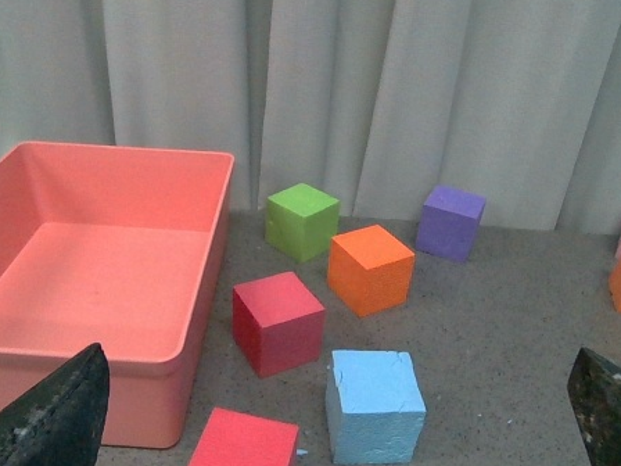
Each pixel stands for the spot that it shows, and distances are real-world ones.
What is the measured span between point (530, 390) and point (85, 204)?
51.9 centimetres

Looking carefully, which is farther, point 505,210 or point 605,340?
point 505,210

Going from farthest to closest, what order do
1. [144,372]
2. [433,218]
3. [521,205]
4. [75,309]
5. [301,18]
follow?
[521,205] → [433,218] → [301,18] → [75,309] → [144,372]

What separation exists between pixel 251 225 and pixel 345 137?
16.1cm

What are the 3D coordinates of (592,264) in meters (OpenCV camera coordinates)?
(0.341, 0.038, 0.680)

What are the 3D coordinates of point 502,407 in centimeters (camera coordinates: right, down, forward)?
(16.3, 14.8, 46.8)

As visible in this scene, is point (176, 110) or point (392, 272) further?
point (176, 110)

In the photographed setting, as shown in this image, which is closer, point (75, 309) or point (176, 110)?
point (75, 309)

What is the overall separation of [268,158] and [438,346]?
0.310m

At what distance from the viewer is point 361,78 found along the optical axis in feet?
2.179

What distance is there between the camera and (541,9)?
60.2 cm

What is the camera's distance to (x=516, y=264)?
2.195ft

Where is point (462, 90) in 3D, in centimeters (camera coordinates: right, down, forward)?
(17.6, -16.5, 66.3)

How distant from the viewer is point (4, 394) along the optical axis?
1.189ft

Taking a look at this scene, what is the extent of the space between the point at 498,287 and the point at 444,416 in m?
0.215

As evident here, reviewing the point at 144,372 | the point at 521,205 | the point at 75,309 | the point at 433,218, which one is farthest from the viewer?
the point at 521,205

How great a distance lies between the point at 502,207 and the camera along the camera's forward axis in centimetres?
72.5

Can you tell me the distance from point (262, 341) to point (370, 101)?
35.3 centimetres

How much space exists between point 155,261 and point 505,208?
443 millimetres

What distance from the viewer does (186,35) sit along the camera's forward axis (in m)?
0.622

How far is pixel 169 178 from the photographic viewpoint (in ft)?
2.081

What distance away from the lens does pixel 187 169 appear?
0.630 metres

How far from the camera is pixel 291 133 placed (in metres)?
0.676
